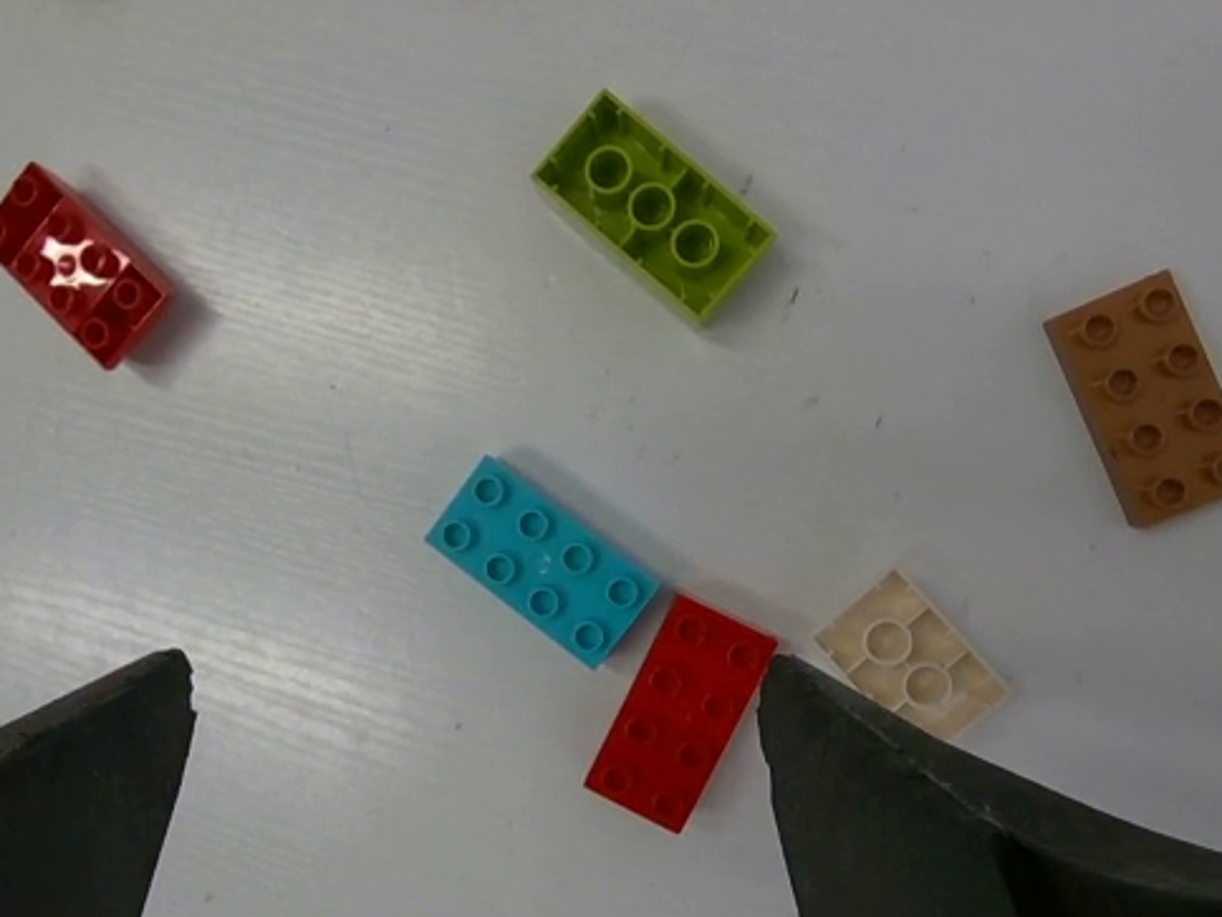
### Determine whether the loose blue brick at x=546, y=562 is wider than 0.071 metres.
nope

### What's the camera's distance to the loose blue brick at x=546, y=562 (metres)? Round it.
~0.29 metres

